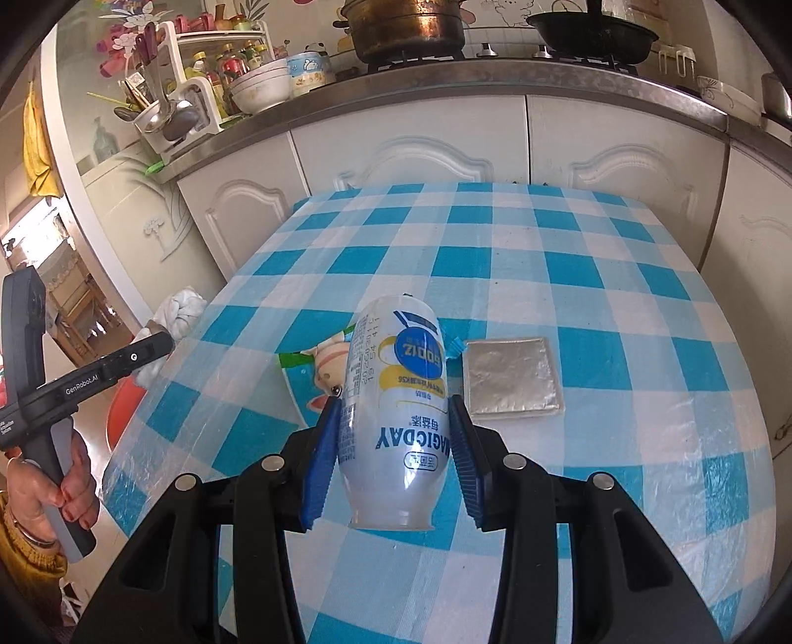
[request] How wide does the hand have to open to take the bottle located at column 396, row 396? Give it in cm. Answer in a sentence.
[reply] The bottle located at column 396, row 396 has a width of 3.7 centimetres.
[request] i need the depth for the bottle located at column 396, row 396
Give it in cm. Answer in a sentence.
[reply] Looking through the camera, the bottle located at column 396, row 396 is about 9.7 centimetres away.
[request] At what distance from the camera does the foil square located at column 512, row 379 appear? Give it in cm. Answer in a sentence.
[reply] The depth of the foil square located at column 512, row 379 is 17.8 centimetres.
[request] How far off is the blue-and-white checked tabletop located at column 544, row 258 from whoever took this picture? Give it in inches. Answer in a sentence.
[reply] Along the camera's viewing axis, the blue-and-white checked tabletop located at column 544, row 258 is 10.9 inches out.
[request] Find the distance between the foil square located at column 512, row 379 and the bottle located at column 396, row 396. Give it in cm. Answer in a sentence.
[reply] The distance separating the foil square located at column 512, row 379 and the bottle located at column 396, row 396 is roughly 10.9 centimetres.
